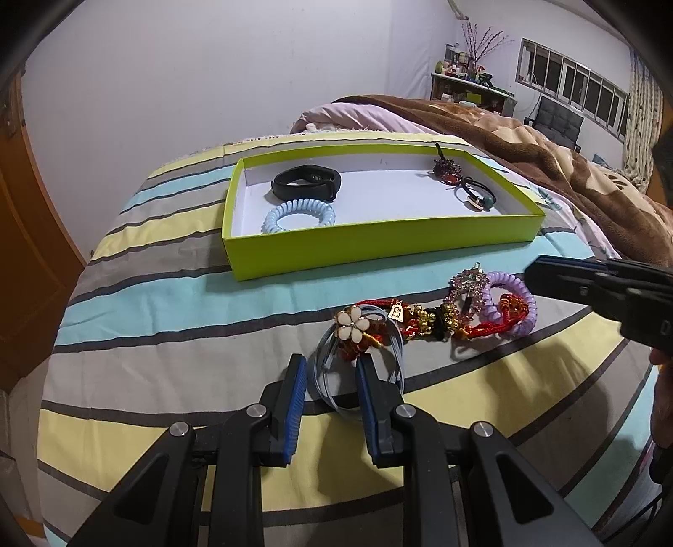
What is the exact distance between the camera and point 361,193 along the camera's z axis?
0.235 metres

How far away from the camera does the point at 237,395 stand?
11.7 centimetres

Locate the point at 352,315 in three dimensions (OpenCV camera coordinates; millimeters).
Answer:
(9, 10, 120)

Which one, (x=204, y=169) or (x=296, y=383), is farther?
(x=204, y=169)

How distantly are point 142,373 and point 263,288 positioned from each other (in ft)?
0.314

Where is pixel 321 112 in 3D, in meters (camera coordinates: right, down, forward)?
(-0.034, -0.497, 0.583)

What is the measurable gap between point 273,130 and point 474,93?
193.4 cm

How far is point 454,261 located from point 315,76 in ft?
4.899

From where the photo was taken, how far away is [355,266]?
17.3cm

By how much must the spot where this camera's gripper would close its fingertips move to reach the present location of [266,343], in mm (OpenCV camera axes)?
(-37, -8, 6)

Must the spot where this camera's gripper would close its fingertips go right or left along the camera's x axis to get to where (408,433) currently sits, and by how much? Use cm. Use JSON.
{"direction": "right", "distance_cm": 2.3}

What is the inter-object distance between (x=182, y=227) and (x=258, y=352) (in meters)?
0.158

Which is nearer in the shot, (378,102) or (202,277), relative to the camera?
(202,277)

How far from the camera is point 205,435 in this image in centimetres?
6.8

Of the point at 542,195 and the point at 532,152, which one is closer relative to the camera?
the point at 542,195

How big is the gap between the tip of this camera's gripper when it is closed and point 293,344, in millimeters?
23

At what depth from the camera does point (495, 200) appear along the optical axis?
0.235 meters

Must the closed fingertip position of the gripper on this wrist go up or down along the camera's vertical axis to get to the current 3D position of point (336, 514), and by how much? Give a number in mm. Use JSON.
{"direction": "down", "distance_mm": 60}

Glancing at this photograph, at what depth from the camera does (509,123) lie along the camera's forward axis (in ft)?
1.952

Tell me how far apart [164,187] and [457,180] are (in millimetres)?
372

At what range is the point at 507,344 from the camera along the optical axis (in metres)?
0.134

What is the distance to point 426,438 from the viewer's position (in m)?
0.063

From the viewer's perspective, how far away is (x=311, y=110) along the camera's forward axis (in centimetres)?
60.1

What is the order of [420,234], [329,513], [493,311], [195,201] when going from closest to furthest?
[329,513] → [493,311] → [420,234] → [195,201]

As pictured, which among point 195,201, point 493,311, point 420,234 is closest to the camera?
point 493,311

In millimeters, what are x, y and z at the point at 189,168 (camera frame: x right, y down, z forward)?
(-215, -188, 309)

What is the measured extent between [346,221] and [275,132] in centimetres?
130.2
